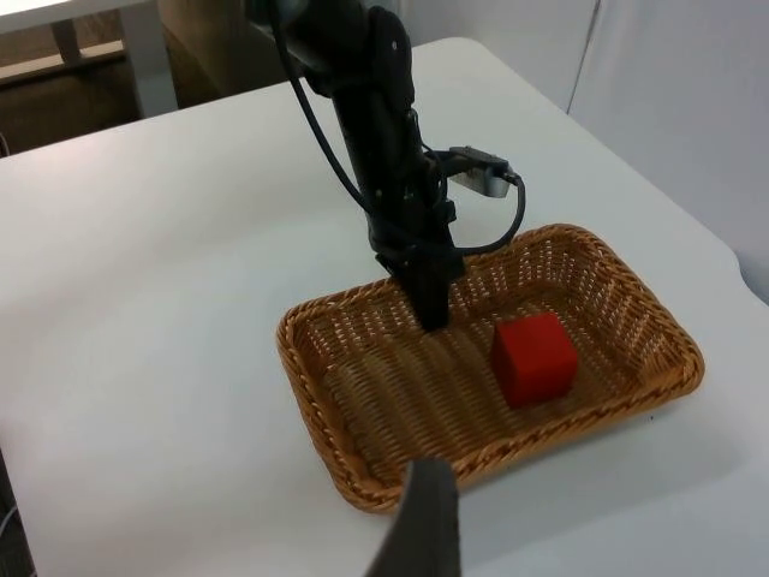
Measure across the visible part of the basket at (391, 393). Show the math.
Physical size: about 30.9 cm
Opposite edges: (305, 420), (661, 306)
Apparent size = sqrt((661 - 305)^2 + (420 - 306)^2) = 374 px
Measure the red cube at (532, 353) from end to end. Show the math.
Physical size: about 7.0 cm
Opposite edges: (524, 318), (544, 401)
Apparent size = sqrt((544 - 524)^2 + (401 - 318)^2) = 85 px
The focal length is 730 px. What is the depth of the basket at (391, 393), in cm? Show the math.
Distance = focal length * physical size / apparent size = 730 * 30.9 / 374 = 60.3 cm
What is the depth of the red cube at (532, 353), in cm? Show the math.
Distance = focal length * physical size / apparent size = 730 * 7.0 / 85 = 60.1 cm
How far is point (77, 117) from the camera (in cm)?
206.1
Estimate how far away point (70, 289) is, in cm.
67.3
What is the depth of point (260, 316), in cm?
66.7
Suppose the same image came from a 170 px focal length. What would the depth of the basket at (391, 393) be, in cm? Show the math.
Distance = focal length * physical size / apparent size = 170 * 30.9 / 374 = 14.0 cm
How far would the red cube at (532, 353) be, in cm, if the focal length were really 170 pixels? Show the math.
Distance = focal length * physical size / apparent size = 170 * 7.0 / 85 = 14.0 cm
